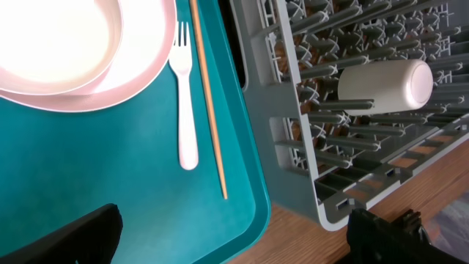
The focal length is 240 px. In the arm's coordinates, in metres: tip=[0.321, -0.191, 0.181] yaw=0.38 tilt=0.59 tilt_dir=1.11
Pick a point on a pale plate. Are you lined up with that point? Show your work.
Pale plate: at (149, 15)
Where the gripper would land: (158, 150)
Error right in the picture ≈ -0.010 m
Error up in the picture ≈ 0.141 m
Picture right, in the arm's axes = (cos(yaw), sin(yaw)) = (cos(0.38), sin(0.38)) = (0.929, 0.371)
Picture up, in the arm's axes = (-sin(yaw), cos(yaw)) = (-0.371, 0.929)
Move = error right × picture right + error up × picture up = -0.010 × (0.929, 0.371) + 0.141 × (-0.371, 0.929) = (-0.062, 0.127) m
Target = tip + move = (0.321, -0.191) + (-0.062, 0.127) = (0.259, -0.064) m
Distance to move = √((-0.062)² + 0.127²) = 0.141 m
Lined up (within 0.02 m)? 0.141 ≥ 0.02, so no
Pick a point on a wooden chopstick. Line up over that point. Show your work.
Wooden chopstick: at (207, 91)
Where the gripper would land: (158, 150)
Error right in the picture ≈ 0.055 m
Error up in the picture ≈ 0.067 m
Picture right, in the arm's axes = (cos(yaw), sin(yaw)) = (cos(0.38), sin(0.38)) = (0.929, 0.371)
Picture up, in the arm's axes = (-sin(yaw), cos(yaw)) = (-0.371, 0.929)
Move = error right × picture right + error up × picture up = 0.055 × (0.929, 0.371) + 0.067 × (-0.371, 0.929) = (0.026, 0.083) m
Target = tip + move = (0.321, -0.191) + (0.026, 0.083) = (0.347, -0.108) m
Distance to move = √(0.026² + 0.083²) = 0.087 m
Lined up before moving (within 0.02 m)? 0.087 ≥ 0.02, so no
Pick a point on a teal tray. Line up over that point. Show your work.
Teal tray: at (85, 160)
Where the gripper would land: (158, 150)
Error right in the picture ≈ -0.069 m
Error up in the picture ≈ -0.007 m
Picture right, in the arm's axes = (cos(yaw), sin(yaw)) = (cos(0.38), sin(0.38)) = (0.929, 0.371)
Picture up, in the arm's axes = (-sin(yaw), cos(yaw)) = (-0.371, 0.929)
Move = error right × picture right + error up × picture up = -0.069 × (0.929, 0.371) + (-0.007) × (-0.371, 0.929) = (-0.062, -0.032) m
Target = tip + move = (0.321, -0.191) + (-0.062, -0.032) = (0.259, -0.223) m
Distance to move = √((-0.062)² + (-0.032)²) = 0.070 m
Lined up before moving (within 0.02 m)? 0.070 ≥ 0.02, so no
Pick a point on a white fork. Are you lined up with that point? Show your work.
White fork: at (181, 53)
Where the gripper would land: (158, 150)
Error right in the picture ≈ 0.024 m
Error up in the picture ≈ 0.105 m
Picture right, in the arm's axes = (cos(yaw), sin(yaw)) = (cos(0.38), sin(0.38)) = (0.929, 0.371)
Picture up, in the arm's axes = (-sin(yaw), cos(yaw)) = (-0.371, 0.929)
Move = error right × picture right + error up × picture up = 0.024 × (0.929, 0.371) + 0.105 × (-0.371, 0.929) = (-0.017, 0.106) m
Target = tip + move = (0.321, -0.191) + (-0.017, 0.106) = (0.304, -0.085) m
Distance to move = √((-0.017)² + 0.106²) = 0.107 m
Lined up (within 0.02 m)? 0.107 ≥ 0.02, so no
